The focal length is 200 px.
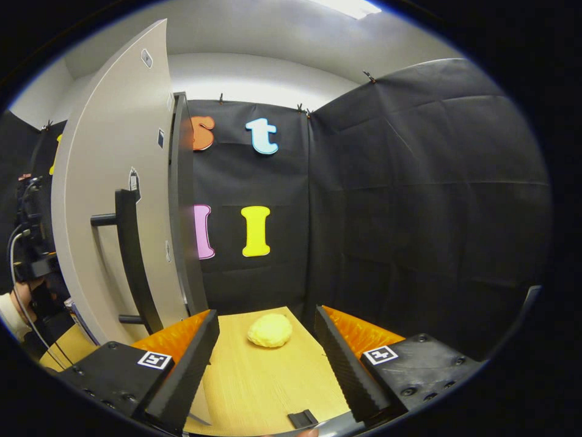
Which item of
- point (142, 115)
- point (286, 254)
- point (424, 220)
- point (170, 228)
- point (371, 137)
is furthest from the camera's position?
point (286, 254)

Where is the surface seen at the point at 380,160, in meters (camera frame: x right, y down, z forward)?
(0.352, -0.251, 0.677)

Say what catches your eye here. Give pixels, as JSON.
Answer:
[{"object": "door", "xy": [115, 182]}]

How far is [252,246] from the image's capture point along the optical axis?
0.95 m

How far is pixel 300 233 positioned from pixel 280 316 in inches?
21.09

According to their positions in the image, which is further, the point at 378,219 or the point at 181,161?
the point at 378,219

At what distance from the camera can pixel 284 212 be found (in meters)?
1.02

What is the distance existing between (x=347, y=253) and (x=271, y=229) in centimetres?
39.8

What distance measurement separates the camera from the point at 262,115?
95.7 cm

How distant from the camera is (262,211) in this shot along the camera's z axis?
969 millimetres

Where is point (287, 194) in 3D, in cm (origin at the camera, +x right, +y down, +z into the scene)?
(-1.8, -14.2, 102.9)

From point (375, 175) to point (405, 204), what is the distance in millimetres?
184

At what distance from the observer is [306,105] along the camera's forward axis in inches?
43.58

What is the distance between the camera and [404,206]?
60.5 centimetres

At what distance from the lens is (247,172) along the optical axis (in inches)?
36.48

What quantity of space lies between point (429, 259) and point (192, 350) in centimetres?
67.1

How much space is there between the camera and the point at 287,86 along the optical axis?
41.33 inches

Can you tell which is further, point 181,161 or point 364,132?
point 364,132
